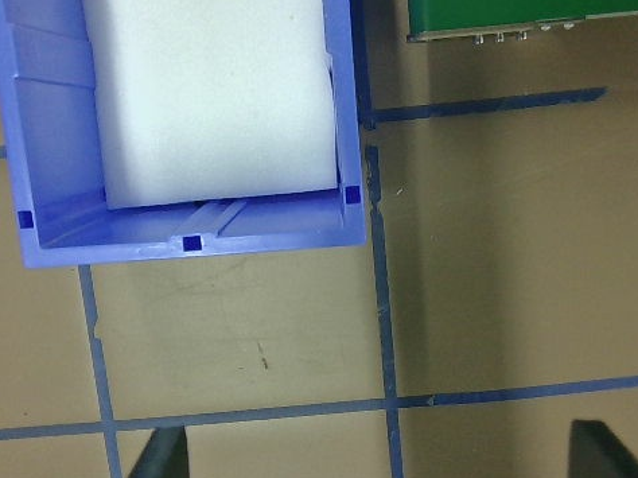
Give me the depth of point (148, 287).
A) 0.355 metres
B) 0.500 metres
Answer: B
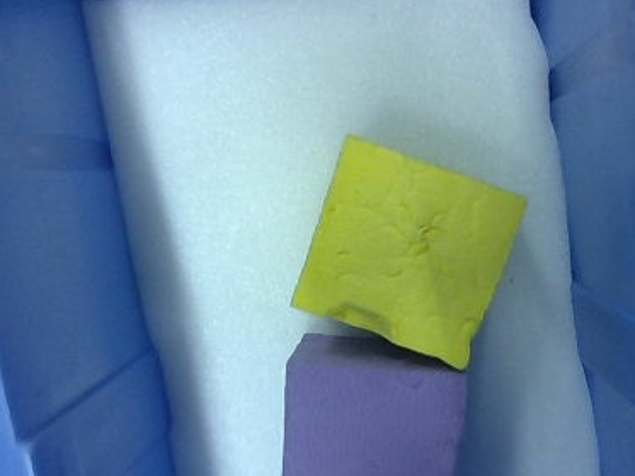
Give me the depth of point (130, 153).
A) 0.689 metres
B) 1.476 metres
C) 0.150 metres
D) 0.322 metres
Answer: D
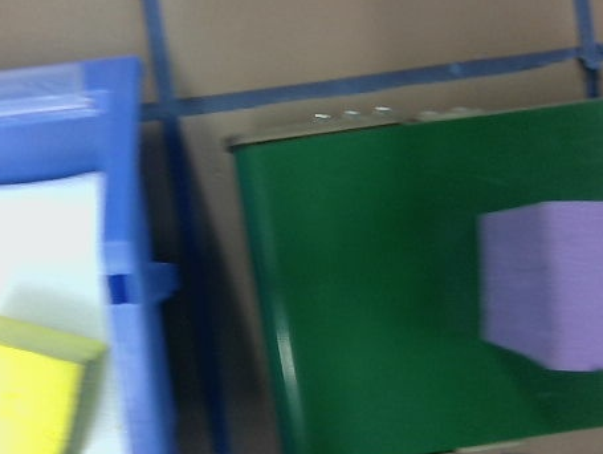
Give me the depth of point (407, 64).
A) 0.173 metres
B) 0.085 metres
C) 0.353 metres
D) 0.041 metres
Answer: C
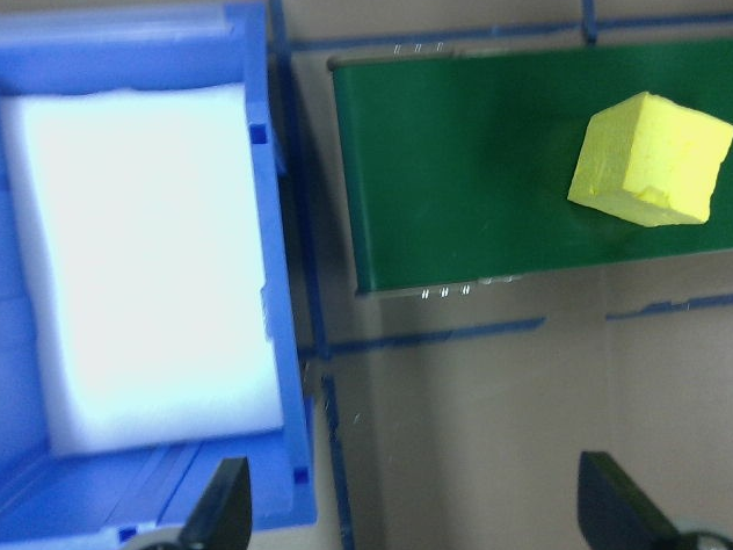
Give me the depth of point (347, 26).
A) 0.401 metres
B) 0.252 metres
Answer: A
